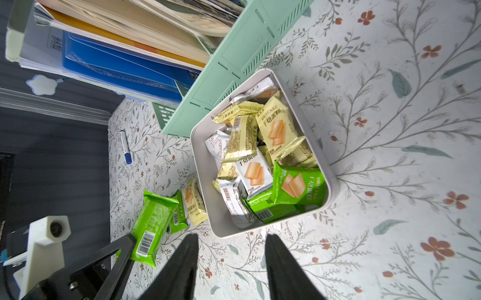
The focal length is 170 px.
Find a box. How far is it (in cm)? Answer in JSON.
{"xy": [224, 229], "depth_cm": 27.1}
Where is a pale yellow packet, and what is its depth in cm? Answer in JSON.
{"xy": [246, 107], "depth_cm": 24.9}
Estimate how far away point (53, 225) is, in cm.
22.6
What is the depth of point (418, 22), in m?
0.186
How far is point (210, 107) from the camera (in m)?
0.332
